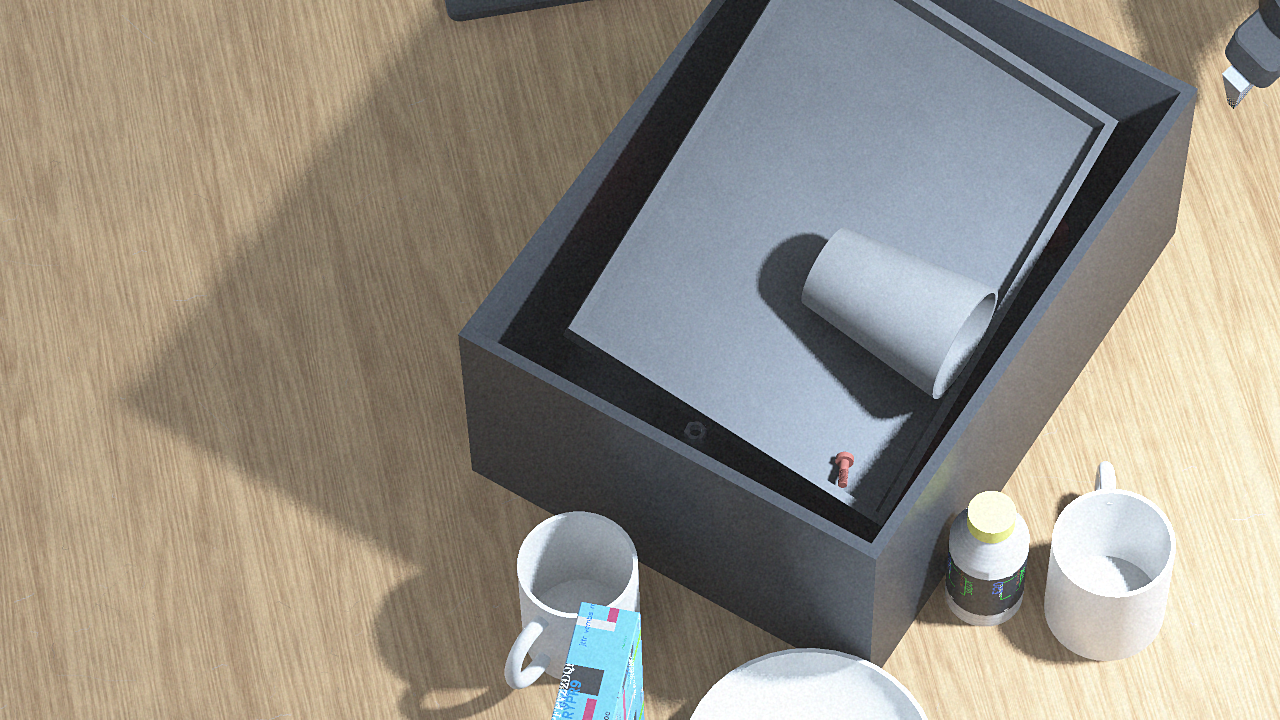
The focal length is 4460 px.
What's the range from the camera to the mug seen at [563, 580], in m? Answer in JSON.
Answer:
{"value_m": 2.85}
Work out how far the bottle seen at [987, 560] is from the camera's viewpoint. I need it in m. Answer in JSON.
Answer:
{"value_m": 2.77}
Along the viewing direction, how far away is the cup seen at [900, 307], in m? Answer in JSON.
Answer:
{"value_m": 2.74}
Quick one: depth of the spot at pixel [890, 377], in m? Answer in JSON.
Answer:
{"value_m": 2.81}
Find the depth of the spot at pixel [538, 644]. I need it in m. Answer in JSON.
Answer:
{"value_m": 2.79}
